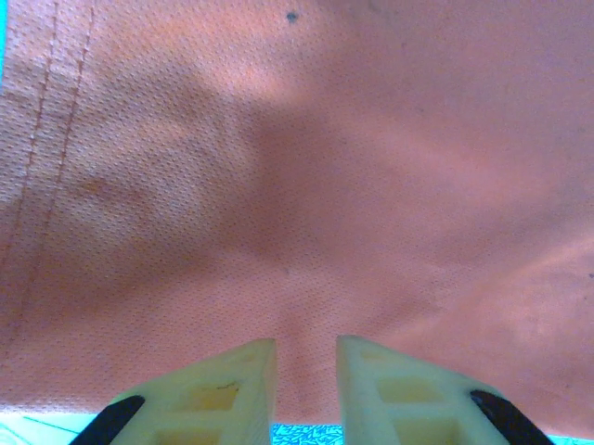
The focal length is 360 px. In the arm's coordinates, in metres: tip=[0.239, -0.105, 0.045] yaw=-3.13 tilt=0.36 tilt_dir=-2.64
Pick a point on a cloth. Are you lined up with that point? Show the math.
Cloth: at (298, 171)
Where the gripper would land: (275, 297)
Offset right in the image ≈ 0.008 m
Offset up in the image ≈ 0.043 m
Image right, in the arm's axes = (cos(yaw), sin(yaw)) = (cos(-3.13), sin(-3.13)) = (-1.000, -0.012)
Image up, in the arm's axes = (-sin(yaw), cos(yaw)) = (0.012, -1.000)
Move = offset right × image right + offset up × image up = 0.008 × (-1.000, -0.012) + 0.043 × (0.012, -1.000) = (-0.007, -0.043) m
Target = tip + move = (0.239, -0.105) + (-0.007, -0.043) = (0.232, -0.148) m
Length of the move = √((-0.007)² + (-0.043)²) = 0.044 m
Lined up (within 0.02 m)? 0.044 ≥ 0.02, so no
